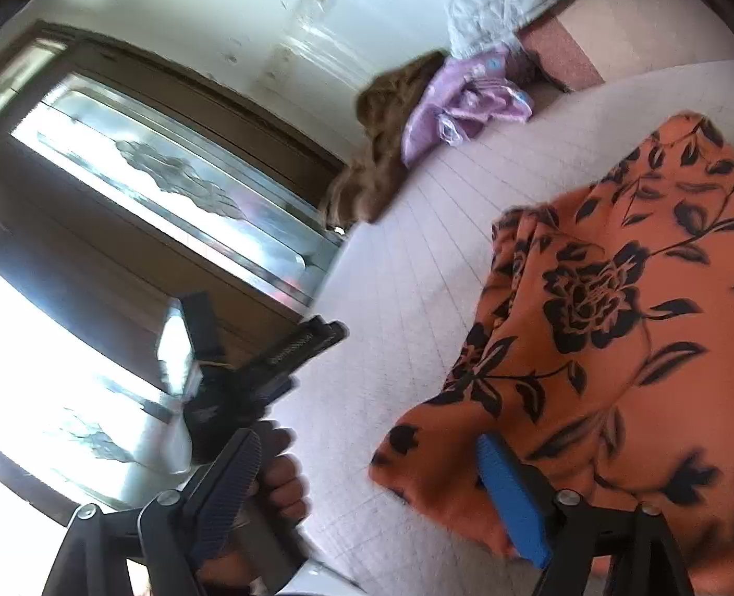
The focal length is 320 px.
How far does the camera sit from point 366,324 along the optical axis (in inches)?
16.77

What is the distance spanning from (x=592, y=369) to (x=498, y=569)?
12.6 centimetres

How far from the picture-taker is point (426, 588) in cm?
14.0

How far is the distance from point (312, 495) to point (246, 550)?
0.179 m

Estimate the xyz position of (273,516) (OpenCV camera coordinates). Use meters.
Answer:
(-0.060, 0.136, 0.161)

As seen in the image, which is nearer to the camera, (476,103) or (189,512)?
(189,512)

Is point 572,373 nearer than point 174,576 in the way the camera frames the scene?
No

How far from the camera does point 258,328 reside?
950 millimetres

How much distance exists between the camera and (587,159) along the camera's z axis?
0.860ft

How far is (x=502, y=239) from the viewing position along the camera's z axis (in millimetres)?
222

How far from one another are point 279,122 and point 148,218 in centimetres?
57.6

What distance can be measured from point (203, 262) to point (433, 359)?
0.845 m

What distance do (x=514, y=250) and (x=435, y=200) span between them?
0.996 ft

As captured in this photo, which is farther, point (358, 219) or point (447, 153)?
point (358, 219)

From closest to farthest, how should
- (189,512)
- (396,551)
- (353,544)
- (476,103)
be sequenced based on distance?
(189,512)
(396,551)
(353,544)
(476,103)

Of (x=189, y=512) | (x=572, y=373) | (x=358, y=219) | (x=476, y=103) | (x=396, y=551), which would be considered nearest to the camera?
(x=189, y=512)

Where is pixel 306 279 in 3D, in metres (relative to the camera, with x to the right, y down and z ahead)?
(-0.202, -0.064, 1.059)

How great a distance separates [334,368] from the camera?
1.384 feet

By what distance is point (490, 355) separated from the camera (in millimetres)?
148

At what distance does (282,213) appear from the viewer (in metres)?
1.037

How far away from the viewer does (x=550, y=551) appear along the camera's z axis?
45 mm

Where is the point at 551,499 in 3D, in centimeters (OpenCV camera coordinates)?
(4.9, 5.1, 6.1)

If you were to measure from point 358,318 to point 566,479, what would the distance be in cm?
37.5
